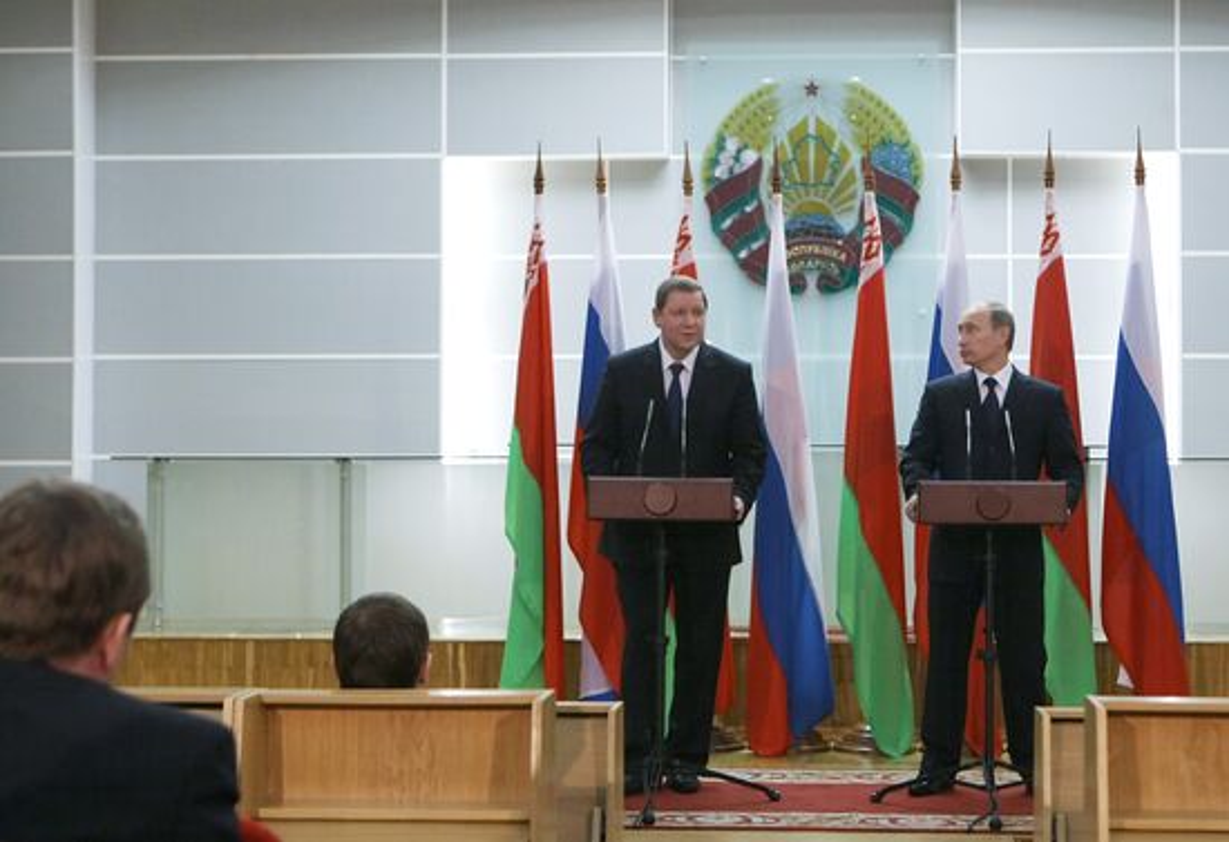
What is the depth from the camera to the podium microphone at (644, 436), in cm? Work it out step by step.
Edge pixels: (652, 398), (638, 474)
Actual size parallel to the image plane ≈ 23.0 cm
Apparent size = √((652 - 638)² + (474 - 398)²) = 77 px
Focal length ≈ 1830 px
Distance from the camera = focal length × actual size / apparent size = 1830 × 23.0 / 77 = 546.6 cm
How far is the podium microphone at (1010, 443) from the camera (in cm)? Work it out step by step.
Edge pixels: (1007, 409), (1014, 478)
Actual size parallel to the image plane ≈ 21.0 cm
Apparent size = √((1014 - 1007)² + (478 - 409)²) = 69 px
Distance from the camera = focal length × actual size / apparent size = 1830 × 21.0 / 69 = 557.0 cm
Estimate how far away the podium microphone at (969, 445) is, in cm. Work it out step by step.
Edge pixels: (969, 409), (969, 473)
Actual size parallel to the image plane ≈ 19.4 cm
Apparent size = 473 - 409 = 64 px
Distance from the camera = focal length × actual size / apparent size = 1830 × 19.4 / 64 = 554.7 cm
